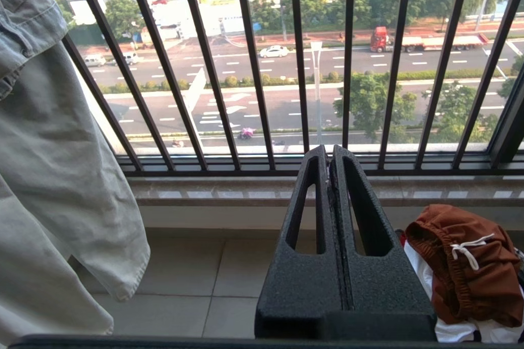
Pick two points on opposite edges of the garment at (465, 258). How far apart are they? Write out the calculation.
Real size ≈ 28.6 cm
Edges: (445, 205), (490, 319)
Size in the image = √((490 - 445)² + (319 - 205)²) = 123 px
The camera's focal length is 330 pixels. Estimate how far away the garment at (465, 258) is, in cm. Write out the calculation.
Depth = focal length · real size / size in the image = 330 · 28.6 / 123 = 76.7 cm
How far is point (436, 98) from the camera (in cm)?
95.4
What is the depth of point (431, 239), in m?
0.82
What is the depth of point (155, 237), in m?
1.40
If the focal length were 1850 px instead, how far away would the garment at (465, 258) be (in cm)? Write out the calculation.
Depth = focal length · real size / size in the image = 1850 · 28.6 / 123 = 430.2 cm
